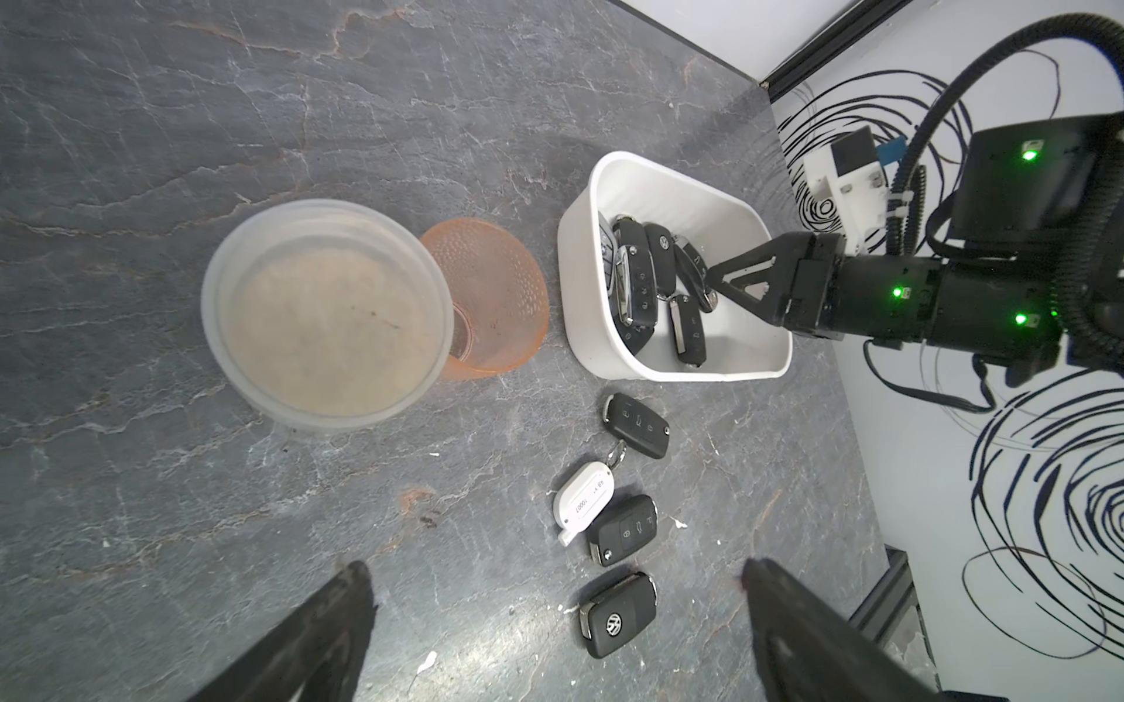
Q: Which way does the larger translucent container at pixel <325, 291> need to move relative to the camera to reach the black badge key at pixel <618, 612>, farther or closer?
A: Farther
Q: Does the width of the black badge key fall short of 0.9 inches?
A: No
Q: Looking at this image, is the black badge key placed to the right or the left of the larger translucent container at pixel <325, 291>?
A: Right
